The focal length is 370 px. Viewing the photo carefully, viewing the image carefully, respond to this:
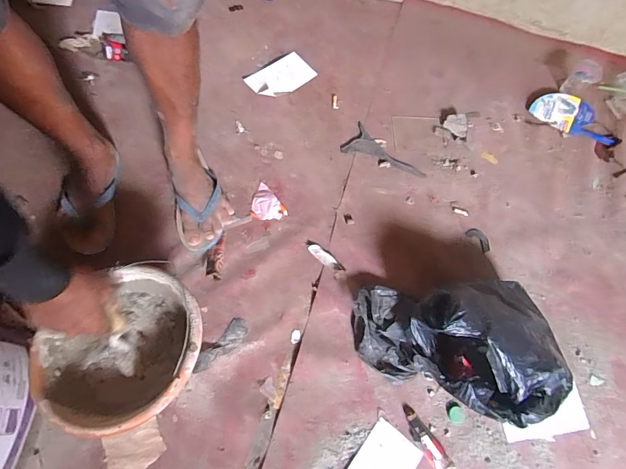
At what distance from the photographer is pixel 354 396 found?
725 mm

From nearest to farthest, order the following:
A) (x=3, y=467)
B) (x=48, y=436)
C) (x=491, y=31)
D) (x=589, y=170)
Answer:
(x=3, y=467) → (x=48, y=436) → (x=589, y=170) → (x=491, y=31)

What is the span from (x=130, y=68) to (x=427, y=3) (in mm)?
838

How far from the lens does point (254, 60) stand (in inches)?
39.95

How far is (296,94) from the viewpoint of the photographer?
3.230 ft

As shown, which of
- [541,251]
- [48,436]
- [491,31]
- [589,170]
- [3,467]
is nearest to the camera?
[3,467]

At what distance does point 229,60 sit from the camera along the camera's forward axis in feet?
3.301

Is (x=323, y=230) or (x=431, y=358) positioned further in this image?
(x=323, y=230)

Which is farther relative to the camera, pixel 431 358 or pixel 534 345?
pixel 431 358

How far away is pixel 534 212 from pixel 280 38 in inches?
31.92

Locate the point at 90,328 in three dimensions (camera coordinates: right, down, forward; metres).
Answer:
(-0.282, 0.119, 0.474)

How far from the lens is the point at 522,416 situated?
62.5 centimetres

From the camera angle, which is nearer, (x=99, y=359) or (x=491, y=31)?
(x=99, y=359)

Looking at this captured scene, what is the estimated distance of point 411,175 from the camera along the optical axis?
0.917m

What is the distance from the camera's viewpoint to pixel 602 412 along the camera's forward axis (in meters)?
0.741

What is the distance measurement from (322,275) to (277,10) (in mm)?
799

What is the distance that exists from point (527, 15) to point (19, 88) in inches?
47.46

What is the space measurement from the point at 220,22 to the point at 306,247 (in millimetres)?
700

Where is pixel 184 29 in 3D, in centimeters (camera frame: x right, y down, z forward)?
(-20.5, -32.8, 59.8)

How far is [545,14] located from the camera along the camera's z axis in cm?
102.1

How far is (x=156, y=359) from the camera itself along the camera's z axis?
2.054ft

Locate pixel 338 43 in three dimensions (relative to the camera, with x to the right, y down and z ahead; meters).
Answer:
(0.071, -0.535, 1.051)

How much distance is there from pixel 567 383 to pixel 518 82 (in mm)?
802
